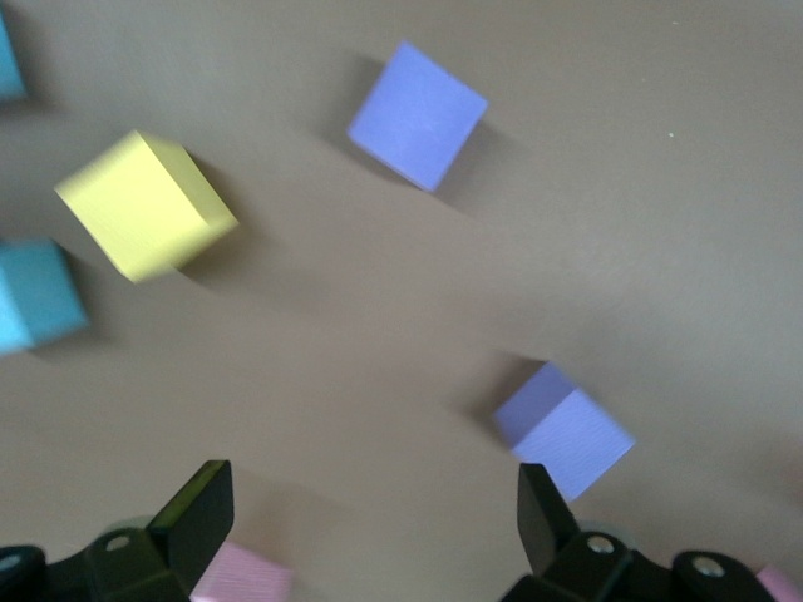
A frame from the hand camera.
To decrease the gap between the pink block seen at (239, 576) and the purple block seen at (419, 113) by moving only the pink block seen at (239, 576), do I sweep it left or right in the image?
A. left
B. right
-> B
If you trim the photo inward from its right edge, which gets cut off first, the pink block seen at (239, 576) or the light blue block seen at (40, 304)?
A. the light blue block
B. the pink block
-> B
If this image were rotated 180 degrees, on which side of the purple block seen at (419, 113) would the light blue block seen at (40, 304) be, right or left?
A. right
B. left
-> A
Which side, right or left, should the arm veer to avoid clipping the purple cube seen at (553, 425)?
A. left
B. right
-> A
